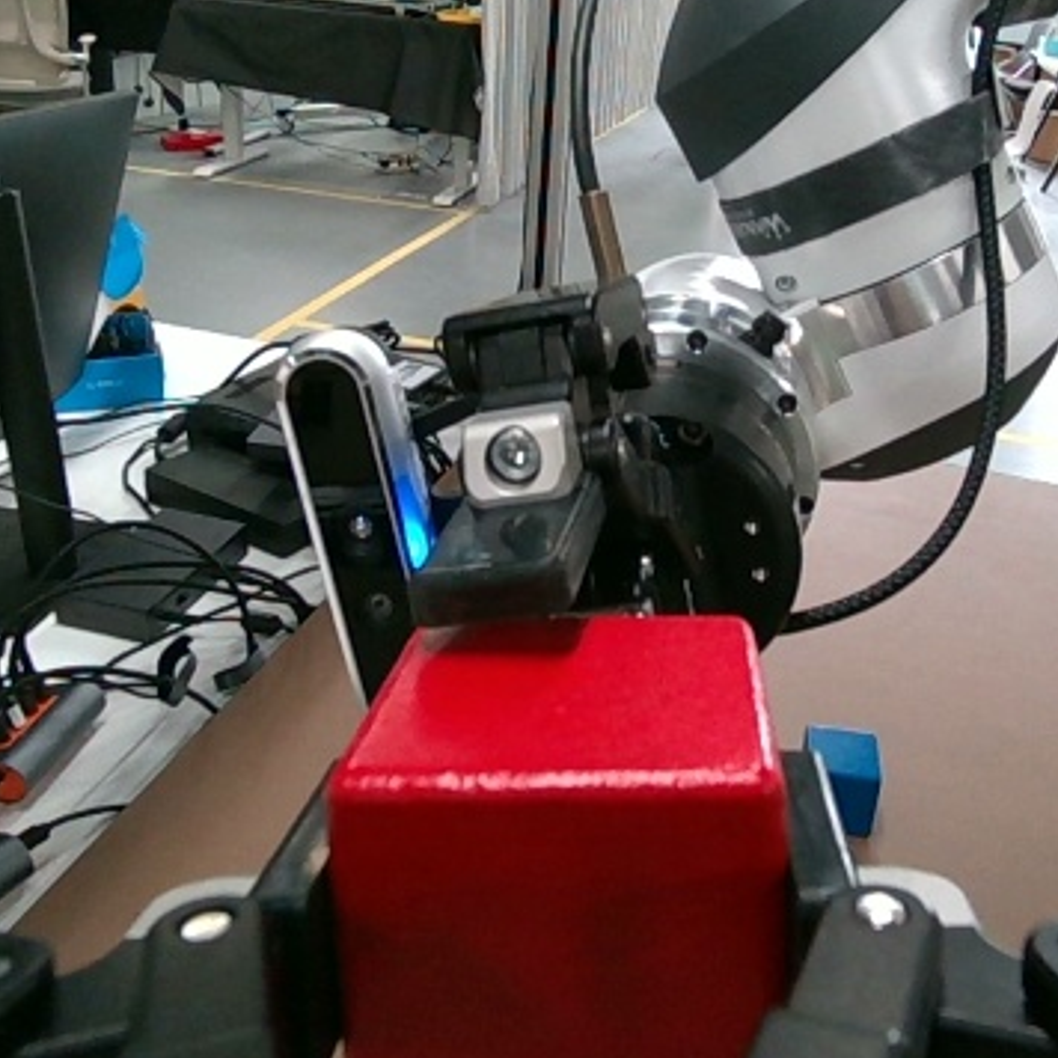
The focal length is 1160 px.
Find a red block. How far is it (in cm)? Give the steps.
Pixel: (560, 797)
Endpoints: (331, 848), (786, 848)
Size in the image = 786 - 331 = 455 px
Real size ≈ 4.7 cm
Distance from the camera = focal length * real size / size in the image = 1160 * 4.7 / 455 = 12.0 cm
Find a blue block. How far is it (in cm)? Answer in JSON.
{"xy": [851, 753], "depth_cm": 80.1}
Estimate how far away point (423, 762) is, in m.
0.12
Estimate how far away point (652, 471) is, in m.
0.27
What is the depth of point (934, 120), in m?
0.37
